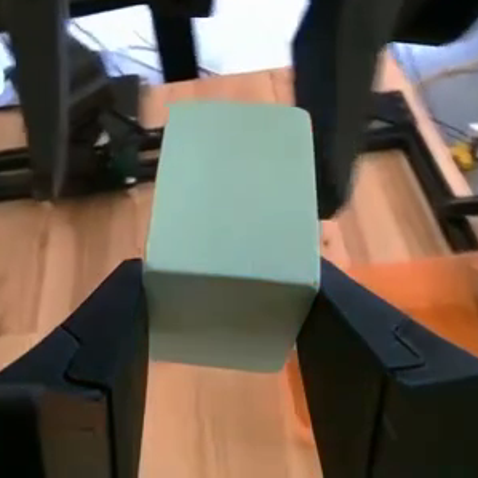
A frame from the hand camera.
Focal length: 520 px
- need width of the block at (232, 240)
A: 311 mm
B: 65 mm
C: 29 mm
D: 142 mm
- C
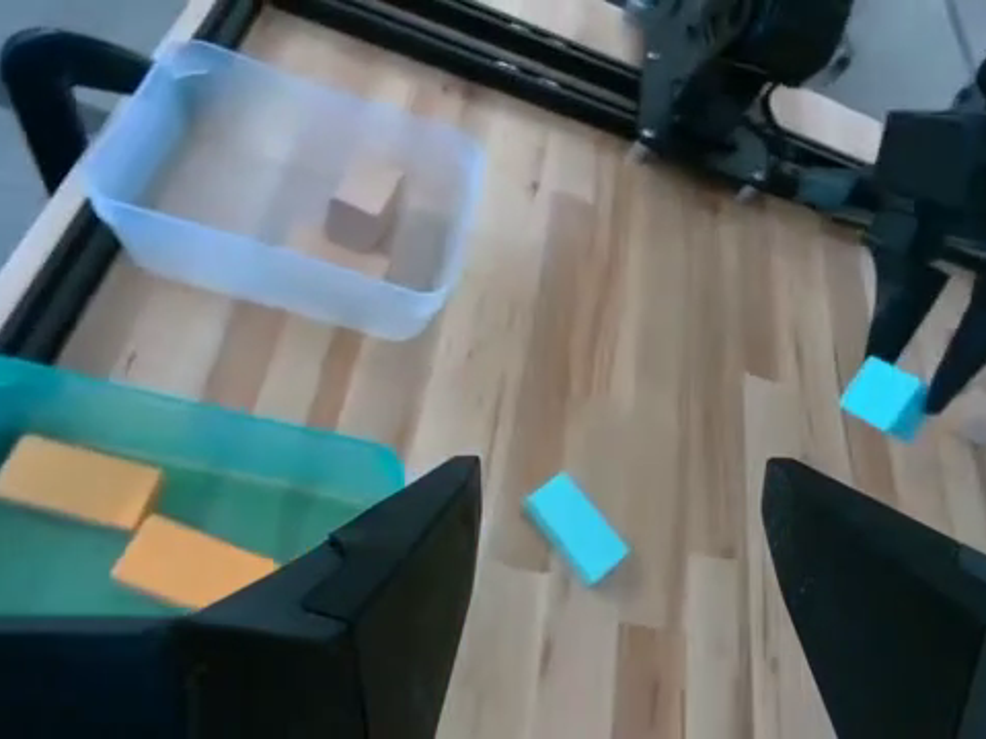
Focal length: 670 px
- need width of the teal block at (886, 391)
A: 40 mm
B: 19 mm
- A
